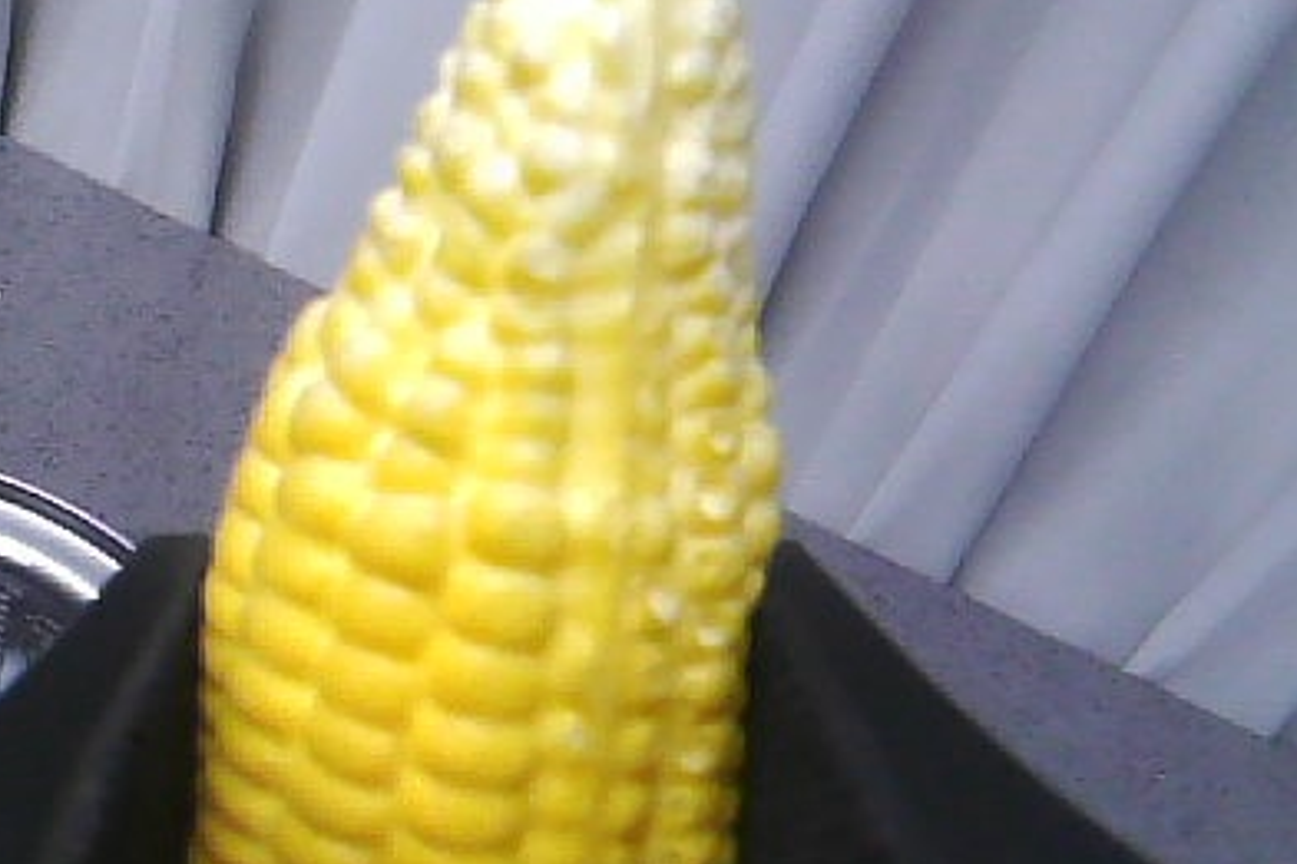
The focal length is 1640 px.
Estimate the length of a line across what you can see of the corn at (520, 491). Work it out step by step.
Actual size ≈ 3.4 cm
Opposite edges: (240, 473), (774, 508)
Size in pixels = √((774 − 240)² + (508 − 473)²) = 535 px
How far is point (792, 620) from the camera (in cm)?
10.3
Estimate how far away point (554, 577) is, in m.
0.094
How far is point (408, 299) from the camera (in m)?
0.098
